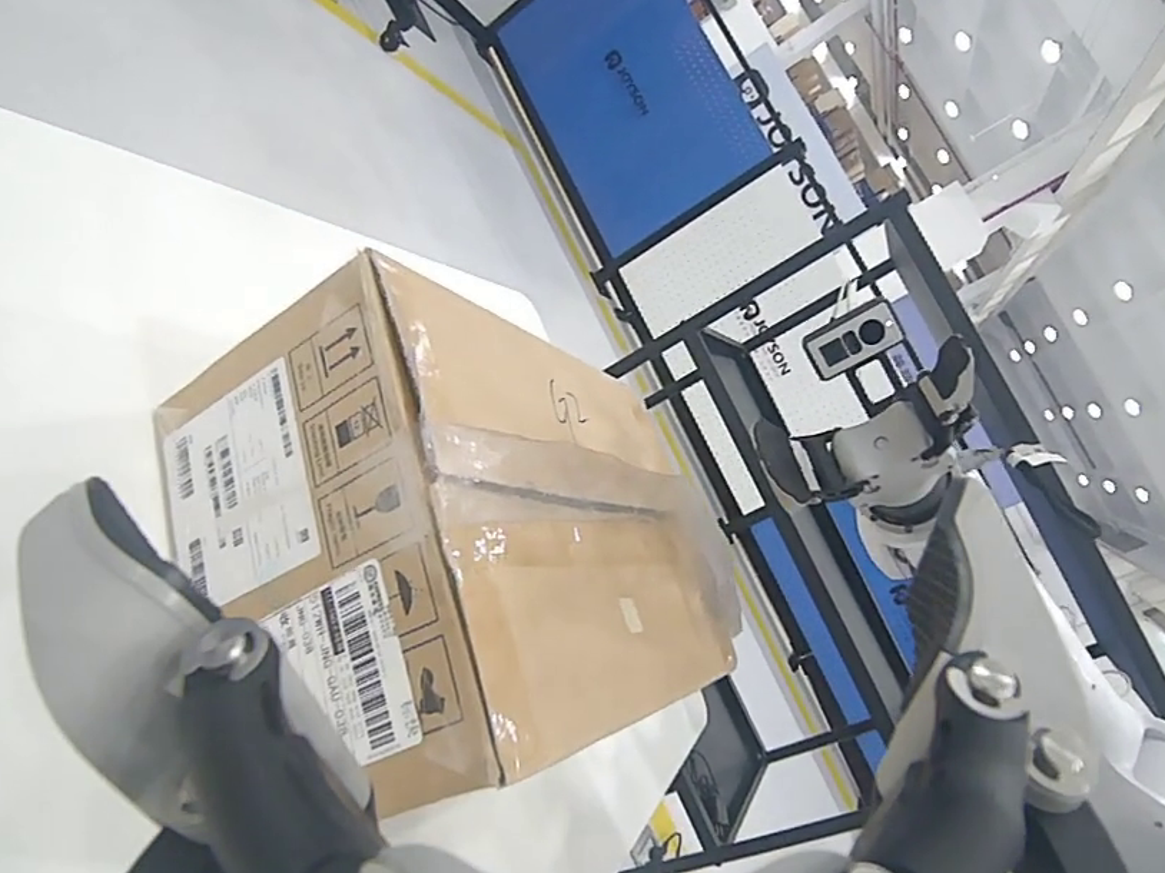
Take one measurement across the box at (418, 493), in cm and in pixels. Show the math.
Physical size ≈ 24.6 cm
Edge pixels: (282, 314), (603, 735)
Size in pixels = √((603 − 282)² + (735 − 314)²) = 529 px
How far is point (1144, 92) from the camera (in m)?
3.889
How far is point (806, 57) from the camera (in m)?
4.932
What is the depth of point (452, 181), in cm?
254.5
